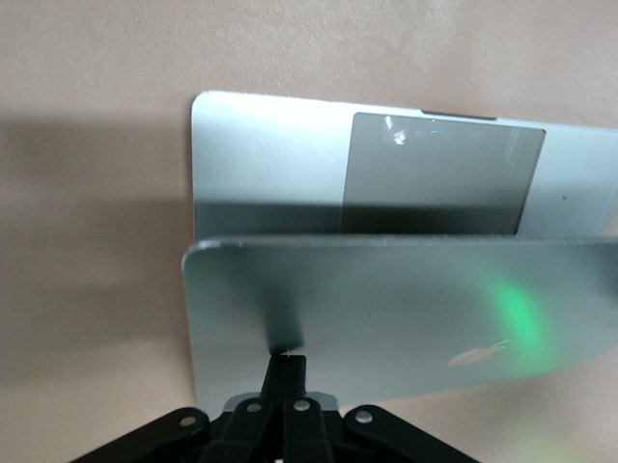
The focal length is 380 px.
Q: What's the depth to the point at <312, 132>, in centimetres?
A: 20.4
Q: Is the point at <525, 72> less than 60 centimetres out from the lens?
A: Yes
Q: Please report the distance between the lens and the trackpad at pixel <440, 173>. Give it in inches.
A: 9.2
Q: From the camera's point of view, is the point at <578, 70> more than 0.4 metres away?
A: No
